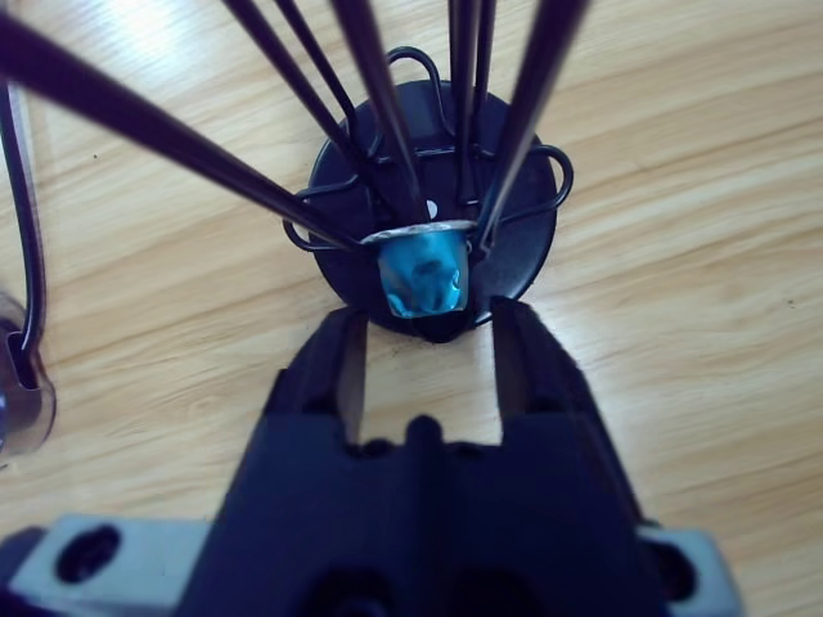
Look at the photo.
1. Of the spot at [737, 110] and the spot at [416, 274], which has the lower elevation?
spot at [737, 110]
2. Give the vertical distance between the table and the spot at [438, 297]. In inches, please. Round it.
3
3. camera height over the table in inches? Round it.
7
